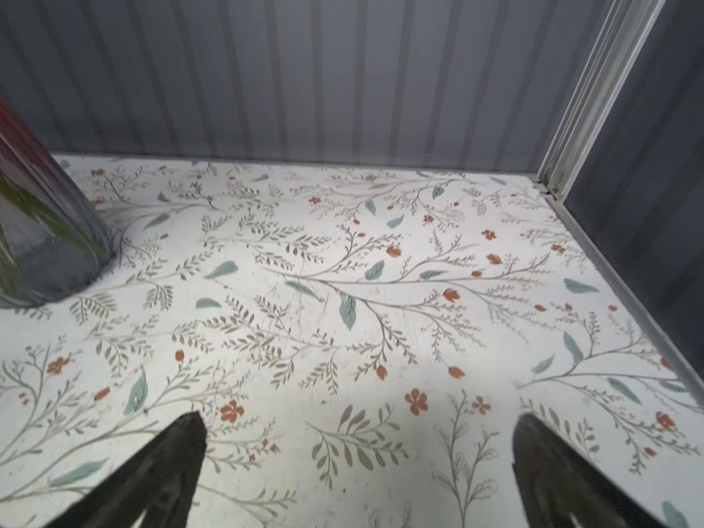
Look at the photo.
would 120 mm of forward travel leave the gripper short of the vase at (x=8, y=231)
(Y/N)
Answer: Y
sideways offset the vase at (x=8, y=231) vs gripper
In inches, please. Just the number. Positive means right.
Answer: -10.0
